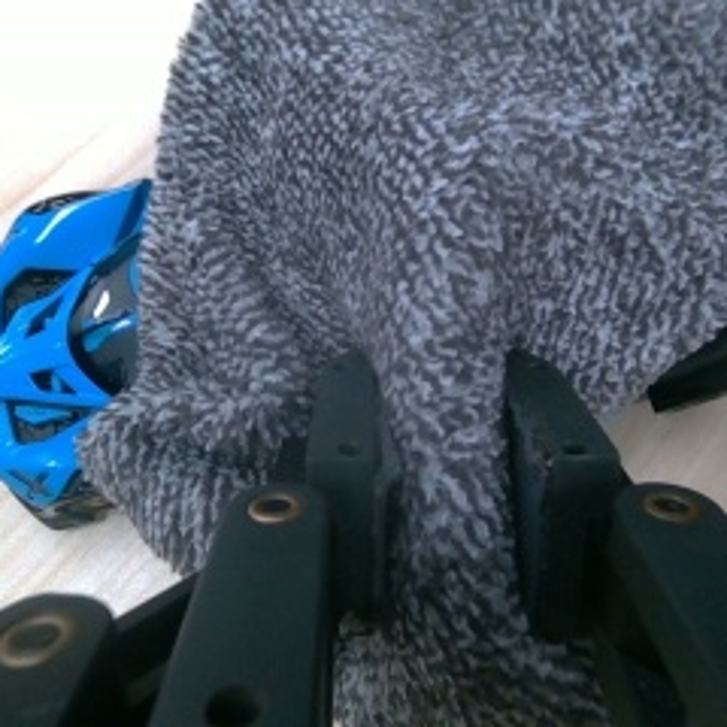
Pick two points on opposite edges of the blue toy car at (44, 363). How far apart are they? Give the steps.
Actual size ≈ 6.3 cm
Endpoints: (14, 492), (83, 197)
Apparent size = √((83 - 14)² + (492 - 197)²) = 303 px
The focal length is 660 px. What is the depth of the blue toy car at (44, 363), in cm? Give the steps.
Depth = focal length · actual size / apparent size = 660 · 6.3 / 303 = 13.7 cm
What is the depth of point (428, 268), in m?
0.09
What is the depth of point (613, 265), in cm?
8.8
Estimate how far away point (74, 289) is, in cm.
13.9
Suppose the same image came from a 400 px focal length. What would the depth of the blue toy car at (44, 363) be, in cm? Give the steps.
Depth = focal length · actual size / apparent size = 400 · 6.3 / 303 = 8.3 cm
